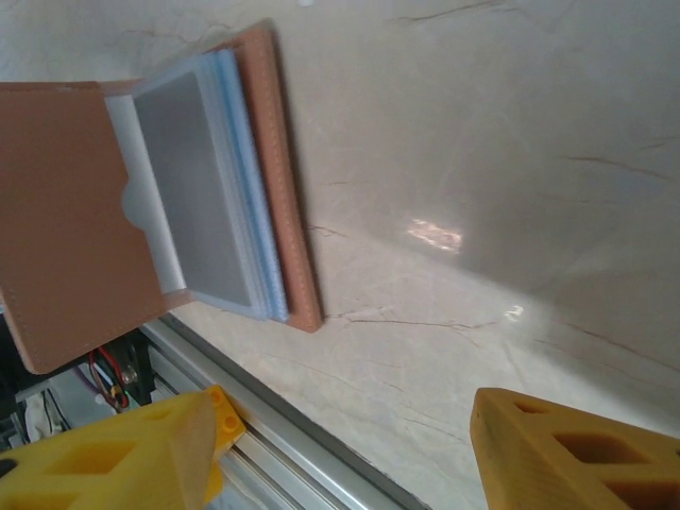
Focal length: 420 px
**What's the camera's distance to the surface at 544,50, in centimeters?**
About 8.4 centimeters from the camera.

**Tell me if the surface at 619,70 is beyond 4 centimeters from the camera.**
Yes

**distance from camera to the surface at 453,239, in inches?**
It's roughly 4.4 inches from the lens.

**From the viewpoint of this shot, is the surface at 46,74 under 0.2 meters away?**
No

